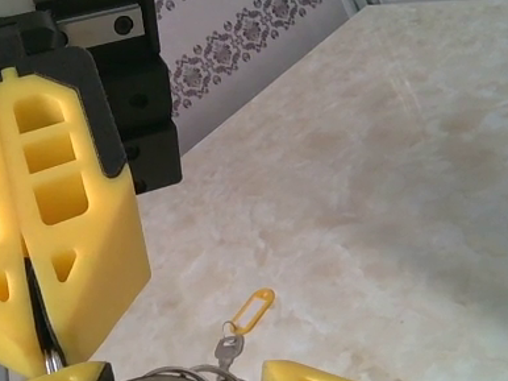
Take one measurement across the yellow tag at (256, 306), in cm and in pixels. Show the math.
True size ≈ 4.8 cm
Endpoints: (235, 333), (270, 289)
Size in pixels = √((270 − 235)² + (333 − 289)²) = 56 px
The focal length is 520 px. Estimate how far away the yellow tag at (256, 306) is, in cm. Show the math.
Depth = focal length × true size / size in pixels = 520 × 4.8 / 56 = 44.6 cm
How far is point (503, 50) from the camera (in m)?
0.51
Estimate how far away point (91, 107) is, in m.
0.12
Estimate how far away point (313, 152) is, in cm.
56.8
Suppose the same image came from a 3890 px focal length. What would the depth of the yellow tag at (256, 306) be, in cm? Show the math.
Depth = focal length × true size / size in pixels = 3890 × 4.8 / 56 = 333.4 cm
